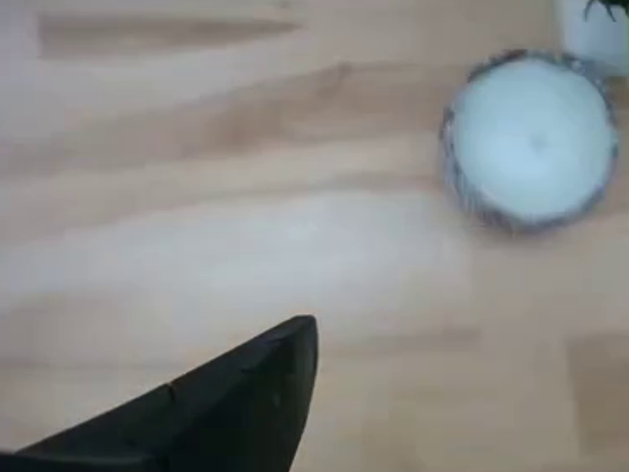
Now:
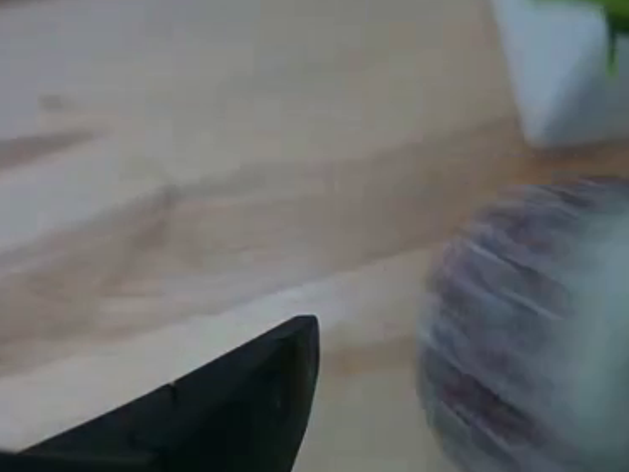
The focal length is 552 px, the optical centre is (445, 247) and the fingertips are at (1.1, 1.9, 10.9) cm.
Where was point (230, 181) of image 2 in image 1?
[382, 65]
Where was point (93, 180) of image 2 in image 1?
[301, 52]
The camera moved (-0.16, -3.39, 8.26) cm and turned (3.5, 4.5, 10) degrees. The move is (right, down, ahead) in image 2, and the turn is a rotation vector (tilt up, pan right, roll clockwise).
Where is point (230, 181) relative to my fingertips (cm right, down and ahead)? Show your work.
Same point in image 1: (382, 65)
Lens distortion: small
With the camera's turn undone = (382, 65) rotated by (-3.5, -4.5, -10) degrees = (311, 117)
Parallax in x = 311 - 230 = 81 px
Pixels from centre = 311 - 445 = -134 px
Depth = (focal length * move right - pixels from centre * move ahead) / parallax = (552 * (-0.16) - (-134) * 8.26) / 81 = (-88.32 - (-1106.84)) / 81 = 1018.52 / 81 = 12.6 cm
Right of the camera = (x - centre x) * depth / focal length = (230 - 445) * 12.6 / 552 = -4.9 cm
Down from the camera = (y - centre y) * depth / focal length = (181 - 247) * 12.6 / 552 = -1.5 cm
Offset = (right, down, depth) - fingertips = (-4.9, -1.5, 12.6) - (1.1, 1.9, 10.9) = (-6.0, -3.4, 1.7) cm
Is that point where the fingertips would close? no
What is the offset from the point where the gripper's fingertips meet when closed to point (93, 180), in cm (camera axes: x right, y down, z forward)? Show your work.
Same point in image 1: (301, 52)
Lens distortion: small
With the camera's turn undone = (301, 52) rotated by (-3.5, -4.5, -10) degrees = (228, 116)
Parallax in x = 228 - 93 = 135 px
Pixels from centre = 228 - 445 = -217 px
Depth = (focal length * move right - pixels from centre * move ahead) / parallax = (552 * (-0.16) - (-217) * 8.26) / 135 = (-88.32 - (-1792.42)) / 135 = 1704.1 / 135 = 12.6 cm
Right of the camera = (x - centre x) * depth / focal length = (93 - 445) * 12.6 / 552 = -8.0 cm
Down from the camera = (y - centre y) * depth / focal length = (180 - 247) * 12.6 / 552 = -1.5 cm
Offset = (right, down, depth) - fingertips = (-8.0, -1.5, 12.6) - (1.1, 1.9, 10.9) = (-9.1, -3.4, 1.7) cm
Is that point where the fingertips would close? no
